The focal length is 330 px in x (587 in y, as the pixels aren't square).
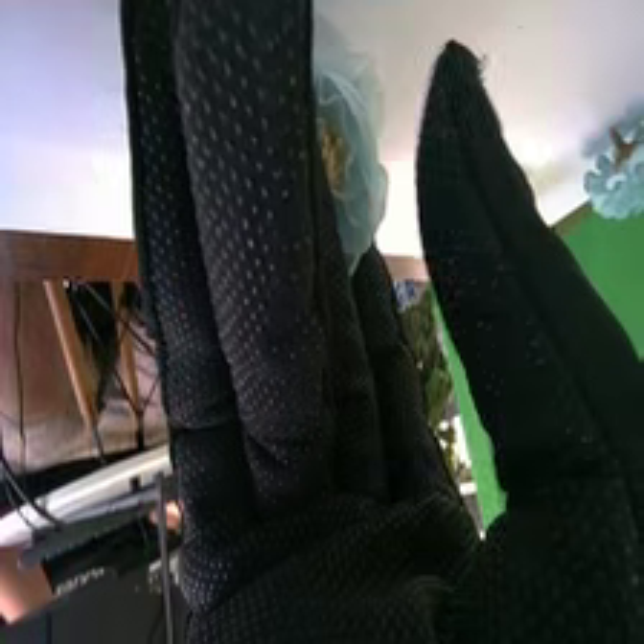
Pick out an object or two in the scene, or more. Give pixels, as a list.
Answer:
- pale bloom (360, 188)

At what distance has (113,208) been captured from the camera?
0.13m

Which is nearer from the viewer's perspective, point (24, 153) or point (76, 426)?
point (24, 153)

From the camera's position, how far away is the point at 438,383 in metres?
2.84

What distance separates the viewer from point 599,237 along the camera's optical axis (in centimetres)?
99.3

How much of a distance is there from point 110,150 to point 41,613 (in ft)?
2.55

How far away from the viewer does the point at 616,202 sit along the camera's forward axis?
20.0 cm

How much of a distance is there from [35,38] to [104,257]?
0.07 m

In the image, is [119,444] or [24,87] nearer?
[24,87]

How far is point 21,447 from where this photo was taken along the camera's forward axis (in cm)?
70.8

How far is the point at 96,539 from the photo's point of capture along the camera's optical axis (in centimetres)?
72.4

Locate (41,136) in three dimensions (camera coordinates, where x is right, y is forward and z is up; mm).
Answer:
(-91, 104, 33)

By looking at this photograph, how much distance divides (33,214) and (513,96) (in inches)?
8.06

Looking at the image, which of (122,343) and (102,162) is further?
(122,343)

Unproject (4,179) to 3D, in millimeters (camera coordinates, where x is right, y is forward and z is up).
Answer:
(-108, 109, 27)

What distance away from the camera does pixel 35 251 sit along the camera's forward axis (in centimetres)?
12.8

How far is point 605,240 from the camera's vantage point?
3.222 feet

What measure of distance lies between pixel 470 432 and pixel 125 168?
4.520ft
